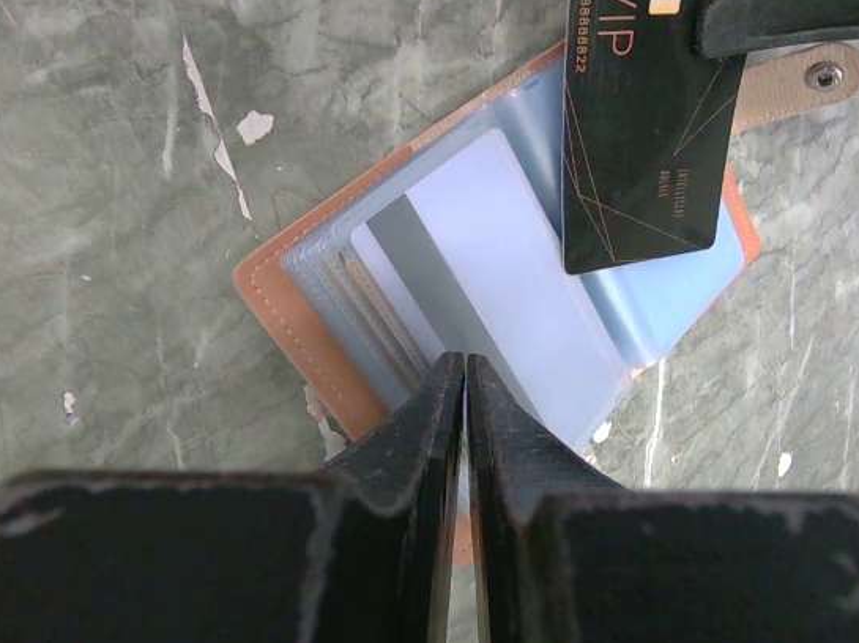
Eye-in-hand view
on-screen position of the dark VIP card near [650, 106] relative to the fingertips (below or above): Above.
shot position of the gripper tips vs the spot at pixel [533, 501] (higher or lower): Higher.
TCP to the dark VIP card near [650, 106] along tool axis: 2.6 in.
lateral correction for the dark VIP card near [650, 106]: Right.
